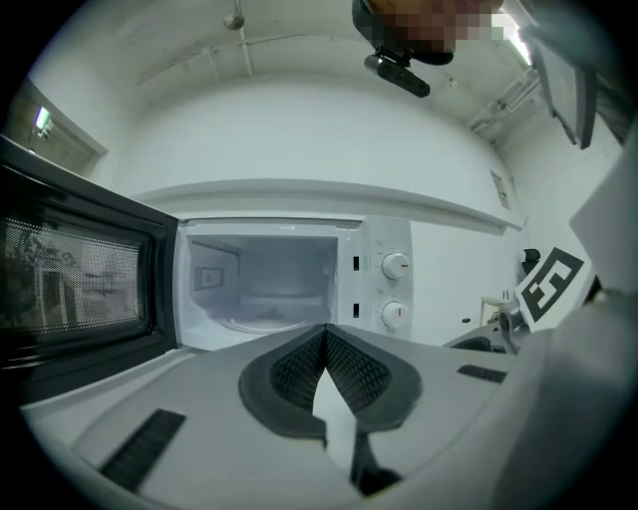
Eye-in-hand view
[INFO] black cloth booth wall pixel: no black cloth booth wall in view
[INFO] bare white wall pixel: 298,138
